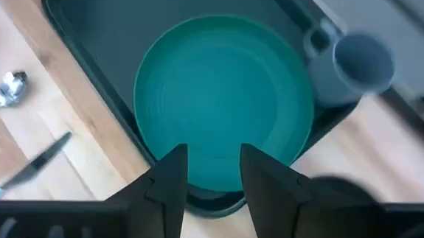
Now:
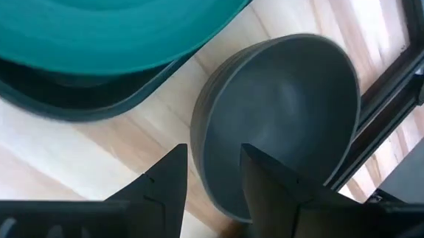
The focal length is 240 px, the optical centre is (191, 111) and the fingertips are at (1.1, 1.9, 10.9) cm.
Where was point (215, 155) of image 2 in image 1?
out of view
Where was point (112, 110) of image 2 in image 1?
[219, 214]
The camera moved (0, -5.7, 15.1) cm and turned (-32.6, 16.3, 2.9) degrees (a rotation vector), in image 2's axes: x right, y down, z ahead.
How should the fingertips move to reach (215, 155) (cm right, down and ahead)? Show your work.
In image 1: out of view, so can't triangulate
Estimated depth ≈ 21.7 cm
Right of the camera = (x − centre x) × depth / focal length = (215 − 191) × 21.7 / 240 = 2.2 cm
Down from the camera = (y − centre y) × depth / focal length = (155 − 111) × 21.7 / 240 = 4.0 cm
From the fingertips = (right, down, depth) − fingertips = (2.2, 4.0, 21.7) − (1.1, 1.9, 10.9) = (1.1, 2.1, 10.8) cm
Is that point where the fingertips would close? no
